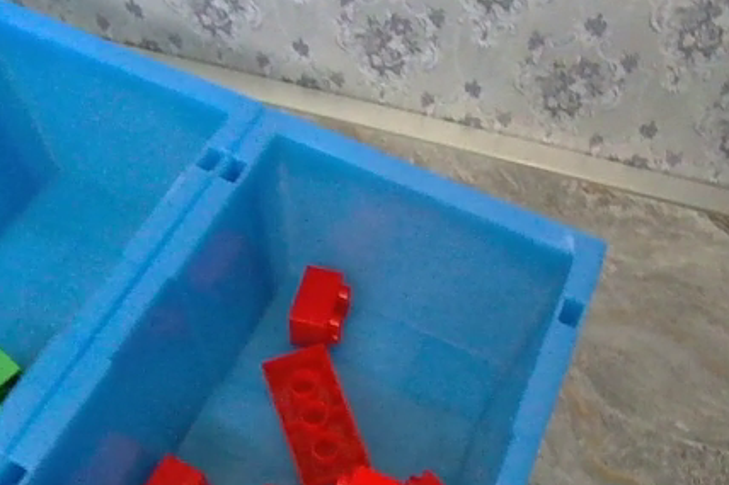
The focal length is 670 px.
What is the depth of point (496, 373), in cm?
34.7
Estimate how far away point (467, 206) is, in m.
0.264
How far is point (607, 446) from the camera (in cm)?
33.9
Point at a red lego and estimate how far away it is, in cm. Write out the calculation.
Location: (310, 404)
Opposite edges: (285, 430), (348, 408)
Size in the image = √((348 − 285)² + (430 − 408)²) = 67 px
Physical size ≈ 3.1 cm
Distance from the camera = focal length × physical size ÷ size in the image = 670 × 3.1 ÷ 67 = 31.0 cm
